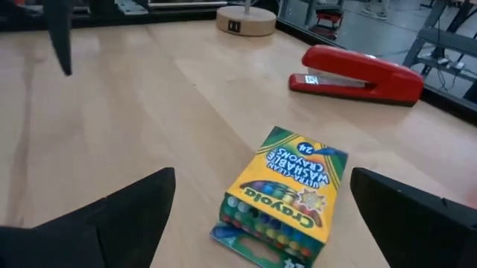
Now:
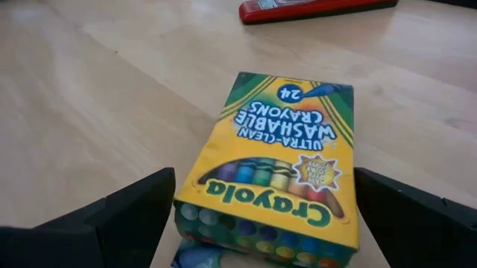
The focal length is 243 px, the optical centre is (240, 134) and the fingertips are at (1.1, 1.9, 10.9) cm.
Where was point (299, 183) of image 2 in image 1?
[299, 203]
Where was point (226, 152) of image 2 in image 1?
[258, 174]
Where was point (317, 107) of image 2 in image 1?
[321, 161]
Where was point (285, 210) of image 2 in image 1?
[288, 214]
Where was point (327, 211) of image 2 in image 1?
[312, 221]
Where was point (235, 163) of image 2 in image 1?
[263, 182]
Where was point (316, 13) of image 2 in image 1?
[347, 96]
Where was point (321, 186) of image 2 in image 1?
[312, 208]
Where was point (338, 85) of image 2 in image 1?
[338, 150]
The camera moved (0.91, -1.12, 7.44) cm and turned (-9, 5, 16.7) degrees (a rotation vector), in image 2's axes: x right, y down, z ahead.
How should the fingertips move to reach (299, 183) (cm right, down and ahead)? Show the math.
In image 1: (299, 203)
Lens distortion: small
Without the rotation = (299, 203) rotated by (9, -5, -16.7) degrees = (287, 147)
Parallax in y = 147 − 183 = -36 px
Pixels from centre = 147 − 134 = 13 px
Depth = (focal length × move down − pixels from centre × move ahead) ÷ parallax = (243 × (-1.12) − 13 × 7.44) ÷ (-36) = (-272.16 − 96.72) ÷ (-36) = -368.88 ÷ (-36) = 10.2 cm
Right of the camera = (x − centre x) × depth ÷ focal length = (299 − 240) × 10.2 ÷ 243 = 2.5 cm
Down from the camera = (y − centre y) × depth ÷ focal length = (183 − 134) × 10.2 ÷ 243 = 2.1 cm
From the fingertips = (right, down, depth) − fingertips = (2.5, 2.1, 10.2) − (1.1, 1.9, 10.9) = (1.4, 0.2, -0.7) cm
Between the fingers? yes
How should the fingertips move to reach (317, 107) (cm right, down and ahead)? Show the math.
In image 1: (321, 161)
Lens distortion: small, but the parallax is too slight for a reliable depth
Depth ≈ 13.5 cm
Right of the camera = (x − centre x) × depth ÷ focal length = (317 − 240) × 13.5 ÷ 243 = 4.3 cm
Down from the camera = (y − centre y) × depth ÷ focal length = (107 − 134) × 13.5 ÷ 243 = -1.5 cm
From the fingertips = (right, down, depth) − fingertips = (4.3, -1.5, 13.5) − (1.1, 1.9, 10.9) = (3.2, -3.4, 2.6) cm
Between the fingers? no
